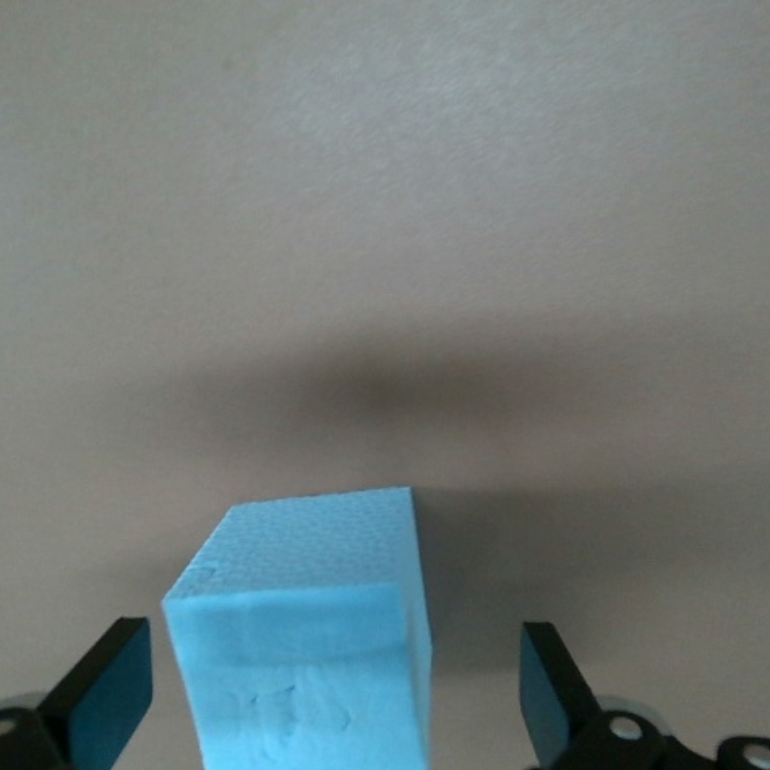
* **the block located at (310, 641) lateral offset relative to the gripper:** Left: 4 mm
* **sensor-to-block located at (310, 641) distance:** 136 mm
